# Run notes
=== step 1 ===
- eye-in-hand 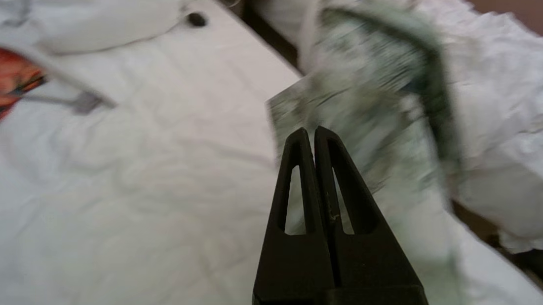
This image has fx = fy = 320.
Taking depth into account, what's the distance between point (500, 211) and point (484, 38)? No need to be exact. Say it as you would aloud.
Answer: Five hundred eighty-seven millimetres
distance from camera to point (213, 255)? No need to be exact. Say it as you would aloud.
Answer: Four hundred ninety-seven millimetres
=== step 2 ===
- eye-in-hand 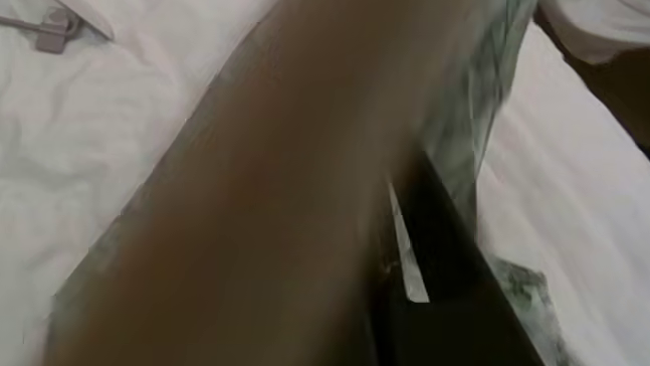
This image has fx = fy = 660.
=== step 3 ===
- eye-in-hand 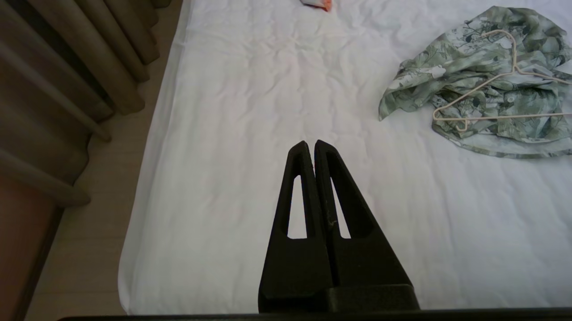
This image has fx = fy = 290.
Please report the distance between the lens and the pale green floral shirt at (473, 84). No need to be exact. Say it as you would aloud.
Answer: Five hundred eighty-seven millimetres
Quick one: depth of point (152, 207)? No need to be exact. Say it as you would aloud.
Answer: Five hundred eighty-eight millimetres
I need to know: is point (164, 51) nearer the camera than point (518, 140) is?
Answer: Nope
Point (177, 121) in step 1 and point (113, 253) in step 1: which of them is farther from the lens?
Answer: Point (177, 121) in step 1
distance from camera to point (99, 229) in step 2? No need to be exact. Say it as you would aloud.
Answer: Five hundred sixty-one millimetres
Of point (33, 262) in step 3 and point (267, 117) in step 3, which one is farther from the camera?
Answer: Point (33, 262) in step 3
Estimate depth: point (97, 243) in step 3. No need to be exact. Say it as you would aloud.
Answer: One thousand one hundred eighty-seven millimetres
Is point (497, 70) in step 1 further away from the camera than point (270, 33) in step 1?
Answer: Nope
